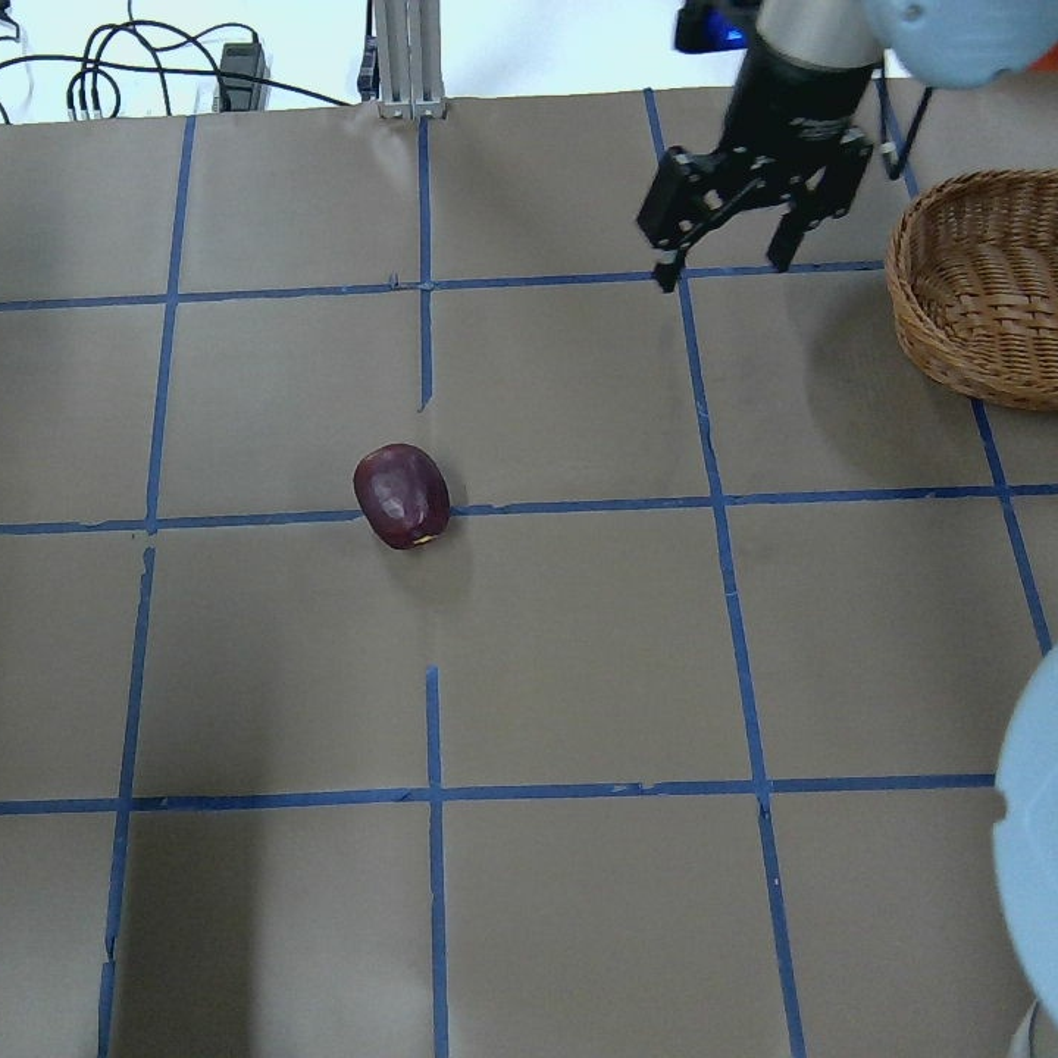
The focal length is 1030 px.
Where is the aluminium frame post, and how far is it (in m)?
(409, 33), 0.974 m
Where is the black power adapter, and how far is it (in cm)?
(235, 94), 116.9 cm
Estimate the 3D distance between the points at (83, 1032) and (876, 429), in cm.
79.7
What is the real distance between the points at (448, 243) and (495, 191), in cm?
8.3
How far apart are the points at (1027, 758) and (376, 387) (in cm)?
72.2
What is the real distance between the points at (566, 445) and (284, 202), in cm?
39.2
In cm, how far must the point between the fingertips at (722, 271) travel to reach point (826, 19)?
20.4
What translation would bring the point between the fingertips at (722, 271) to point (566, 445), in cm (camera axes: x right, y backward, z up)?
-8.6, -16.7, -11.2
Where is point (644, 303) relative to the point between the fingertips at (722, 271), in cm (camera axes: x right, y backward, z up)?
-0.4, -22.3, 2.6
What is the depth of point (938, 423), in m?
0.895
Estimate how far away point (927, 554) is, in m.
0.844
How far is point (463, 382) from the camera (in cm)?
93.8
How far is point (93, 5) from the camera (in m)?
1.289
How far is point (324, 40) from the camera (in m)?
1.230
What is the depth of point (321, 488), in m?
0.901
